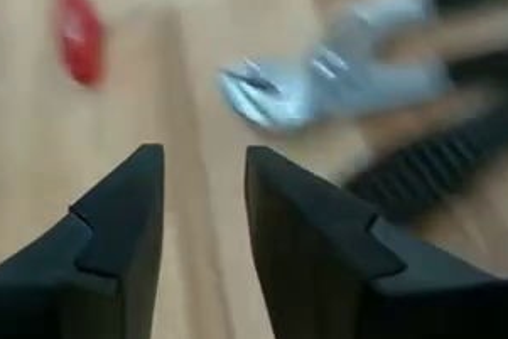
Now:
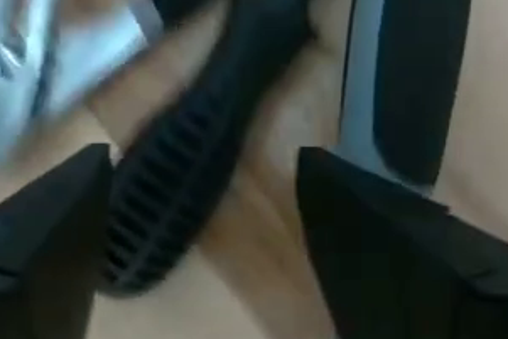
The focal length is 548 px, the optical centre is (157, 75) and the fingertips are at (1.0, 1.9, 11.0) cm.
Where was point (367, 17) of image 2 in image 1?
out of view
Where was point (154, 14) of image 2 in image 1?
[446, 78]
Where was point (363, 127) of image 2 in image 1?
out of view
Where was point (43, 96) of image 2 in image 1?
[332, 101]
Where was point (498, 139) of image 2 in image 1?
out of view
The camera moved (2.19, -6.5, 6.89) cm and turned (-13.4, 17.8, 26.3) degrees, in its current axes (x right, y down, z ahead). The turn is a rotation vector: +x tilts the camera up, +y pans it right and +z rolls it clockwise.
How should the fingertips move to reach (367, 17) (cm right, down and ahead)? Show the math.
In image 1: out of view, so can't triangulate
Depth ≈ 12.1 cm
Right of the camera = (x − centre x) × depth / focal length = (367 − 157) × 12.1 / 548 = 4.6 cm
Down from the camera = (y − centre y) × depth / focal length = (17 − 75) × 12.1 / 548 = -1.3 cm
From the fingertips = (right, down, depth) − fingertips = (4.6, -1.3, 12.1) − (1.0, 1.9, 11.0) = (3.6, -3.2, 1.1) cm
Is that point where the fingertips would close? no
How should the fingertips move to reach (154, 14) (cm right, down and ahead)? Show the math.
In image 1: (446, 78)
Lens distortion: small
Corrected for the turn = (446, 78) rotated by (13.4, -17.8, -26.3) degrees = (212, -129)
Disparity in y = -129 − 14 = -143 px
Pixels from centre = -129 − 75 = -204 px
Depth = (focal length × move down − pixels from centre × move ahead) / disparity = (548 × (-6.5) − (-204) × 6.89) / (-143) = (-3562 − (-1405.56)) / (-143) = -2156.44 / (-143) = 15.1 cm
Right of the camera = (x − centre x) × depth / focal length = (154 − 157) × 15.1 / 548 = -0.1 cm
Down from the camera = (y − centre y) × depth / focal length = (14 − 75) × 15.1 / 548 = -1.7 cm
From the fingertips = (right, down, depth) − fingertips = (-0.1, -1.7, 15.1) − (1.0, 1.9, 11.0) = (-1.1, -3.6, 4.1) cm
Is that point where the fingertips would close? no
